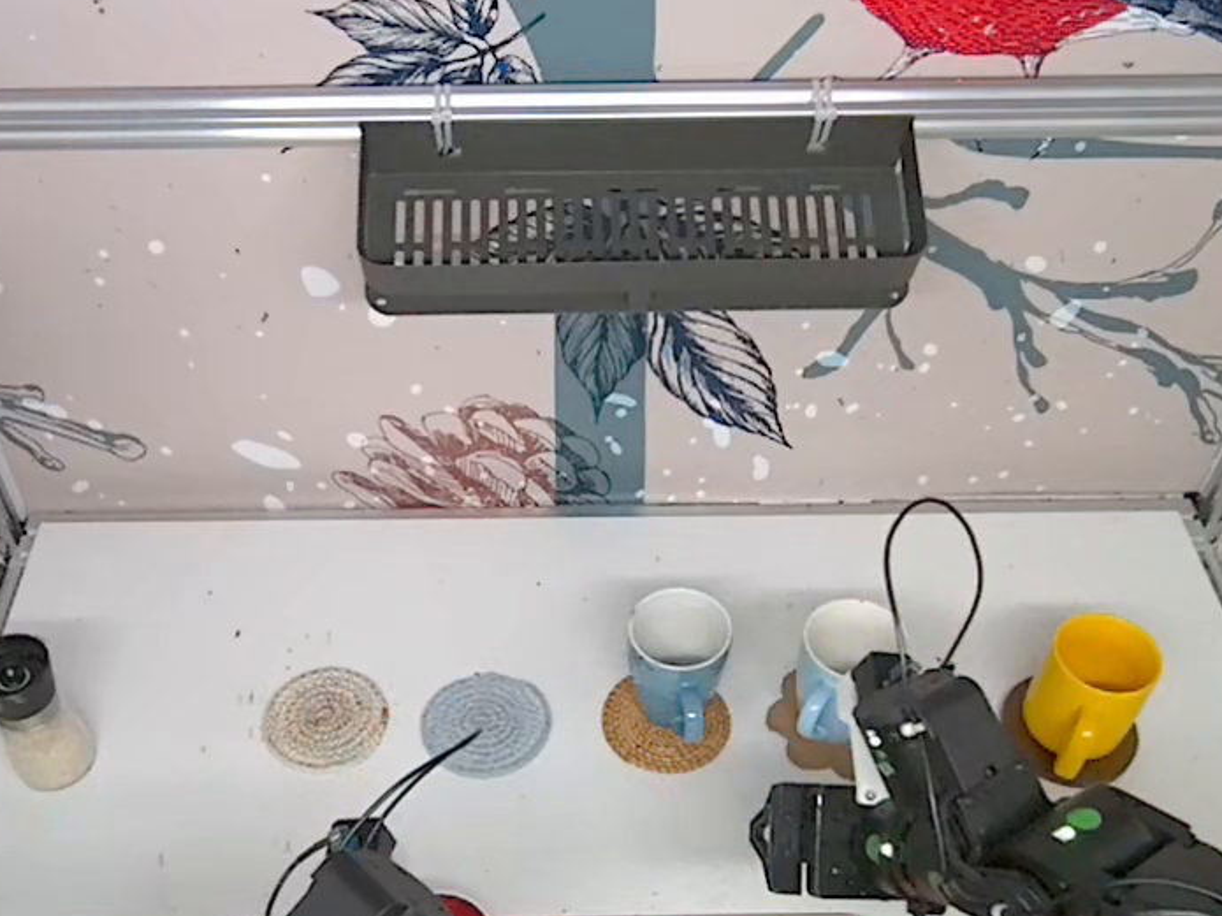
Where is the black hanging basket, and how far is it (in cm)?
(632, 220), 107.3 cm
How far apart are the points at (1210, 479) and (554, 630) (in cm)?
66.2
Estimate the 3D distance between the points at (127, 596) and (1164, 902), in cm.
92.2
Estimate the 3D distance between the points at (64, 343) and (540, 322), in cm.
41.7
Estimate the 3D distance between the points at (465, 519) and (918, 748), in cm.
70.4
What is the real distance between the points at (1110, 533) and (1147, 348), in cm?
17.7
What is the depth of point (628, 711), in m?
1.08
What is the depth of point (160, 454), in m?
1.23
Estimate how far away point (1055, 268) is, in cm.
108.9
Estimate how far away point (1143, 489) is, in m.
1.28
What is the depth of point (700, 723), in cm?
97.3
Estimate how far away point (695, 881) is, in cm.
97.9
